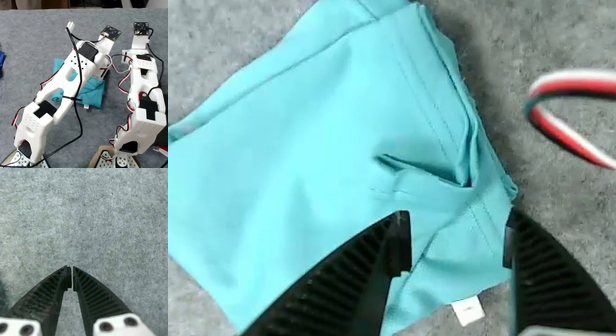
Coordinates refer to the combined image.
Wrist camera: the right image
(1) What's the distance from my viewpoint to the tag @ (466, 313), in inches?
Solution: The camera is 9 in from the tag @ (466, 313).
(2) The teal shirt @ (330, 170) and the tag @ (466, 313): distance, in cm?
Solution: The distance is about 11 cm.
